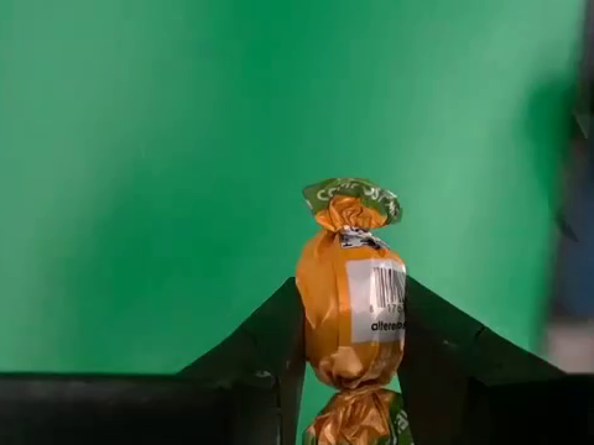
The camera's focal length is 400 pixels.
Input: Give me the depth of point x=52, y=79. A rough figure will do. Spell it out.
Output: Seventeen centimetres
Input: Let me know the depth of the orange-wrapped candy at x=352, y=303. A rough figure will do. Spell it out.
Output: Eight centimetres
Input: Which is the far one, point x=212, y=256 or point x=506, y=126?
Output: Point x=506, y=126
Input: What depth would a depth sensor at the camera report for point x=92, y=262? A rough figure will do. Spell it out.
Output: Eighteen centimetres
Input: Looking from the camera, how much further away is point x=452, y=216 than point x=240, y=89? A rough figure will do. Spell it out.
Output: Six centimetres
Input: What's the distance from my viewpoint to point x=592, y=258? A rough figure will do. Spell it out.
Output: Thirty-two centimetres
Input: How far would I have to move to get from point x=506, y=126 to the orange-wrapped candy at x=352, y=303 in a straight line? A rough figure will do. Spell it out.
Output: Twenty-six centimetres
